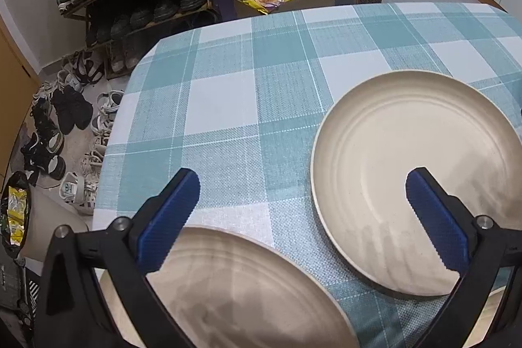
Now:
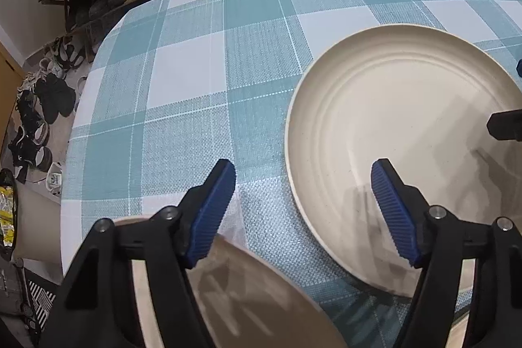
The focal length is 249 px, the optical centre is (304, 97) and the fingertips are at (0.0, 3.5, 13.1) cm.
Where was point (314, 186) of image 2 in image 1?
[333, 204]
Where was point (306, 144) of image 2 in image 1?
[327, 170]
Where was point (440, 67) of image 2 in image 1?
[442, 107]
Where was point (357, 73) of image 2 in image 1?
[371, 111]
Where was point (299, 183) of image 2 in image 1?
[321, 202]
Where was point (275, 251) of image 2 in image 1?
[298, 256]
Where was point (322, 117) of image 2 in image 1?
[341, 148]
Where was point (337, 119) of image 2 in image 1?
[353, 151]
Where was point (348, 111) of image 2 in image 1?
[362, 144]
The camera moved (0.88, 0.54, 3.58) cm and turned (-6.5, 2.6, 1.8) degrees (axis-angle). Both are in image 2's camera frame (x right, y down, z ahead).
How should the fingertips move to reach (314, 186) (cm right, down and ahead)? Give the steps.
Same point in image 1: (333, 204)
Lens distortion: too large to triangulate
Estimated depth ≈ 13.5 cm
Right of the camera ≈ 0.6 cm
Down from the camera ≈ 5.0 cm
Offset = (right, down, depth) − fingertips = (0.6, 5.0, 13.5) − (0.0, 3.5, 13.1) = (0.6, 1.5, 0.4) cm
Between the fingers? maybe
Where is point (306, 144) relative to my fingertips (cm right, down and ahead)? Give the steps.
Same point in image 1: (327, 170)
Lens distortion: small
Corrected for the turn = (327, 170) rotated by (6.5, -2.6, -1.8) degrees = (317, 139)
Shift in x = 317 − 306 = 11 px
Pixels from centre = 317 − 304 = 13 px
Depth = (focal length × move right − pixels from centre × move ahead) / shift = (249 × 0.88 − 13 × 3.58) / 11 = (219.12 − 46.54) / 11 = 172.58 / 11 = 15.7 cm
Right of the camera = (x − centre x) × depth / focal length = (306 − 304) × 15.7 / 249 = 0.1 cm
Down from the camera = (y − centre y) × depth / focal length = (144 − 97) × 15.7 / 249 = 3.0 cm
Offset = (right, down, depth) − fingertips = (0.1, 3.0, 15.7) − (0.0, 3.5, 13.1) = (0.1, -0.5, 2.6) cm
Between the fingers? no
